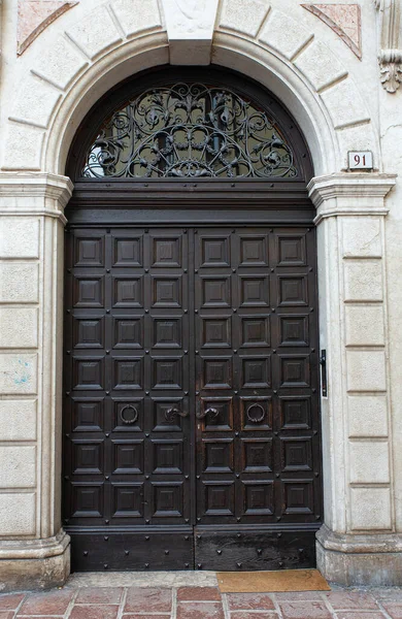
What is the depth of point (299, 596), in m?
4.660
